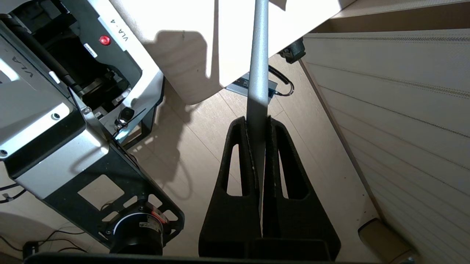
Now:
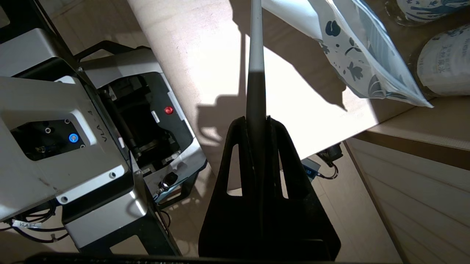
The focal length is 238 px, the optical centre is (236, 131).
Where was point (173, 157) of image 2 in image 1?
[124, 95]
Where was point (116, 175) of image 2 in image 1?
[60, 116]
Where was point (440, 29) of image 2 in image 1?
out of view
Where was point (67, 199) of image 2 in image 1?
[7, 152]
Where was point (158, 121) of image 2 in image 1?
[95, 56]
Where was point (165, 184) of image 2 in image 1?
[122, 121]
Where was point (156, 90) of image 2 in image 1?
[81, 16]
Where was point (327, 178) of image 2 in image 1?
[284, 95]
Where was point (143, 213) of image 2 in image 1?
[105, 152]
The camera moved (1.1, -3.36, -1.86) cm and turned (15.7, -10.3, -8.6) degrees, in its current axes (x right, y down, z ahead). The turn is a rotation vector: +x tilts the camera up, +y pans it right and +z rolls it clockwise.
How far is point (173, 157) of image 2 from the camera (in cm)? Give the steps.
Same point in image 1: (124, 95)
Lens distortion: small
Without the rotation = (124, 95) rotated by (-15.7, 10.3, 8.6) degrees = (175, 149)
Shift in y = 149 - 157 = -8 px, too small to triangulate
Depth ~ 91.6 cm
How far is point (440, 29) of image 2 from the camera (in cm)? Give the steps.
Same point in image 1: out of view, so can't triangulate
Depth ~ 27.8 cm
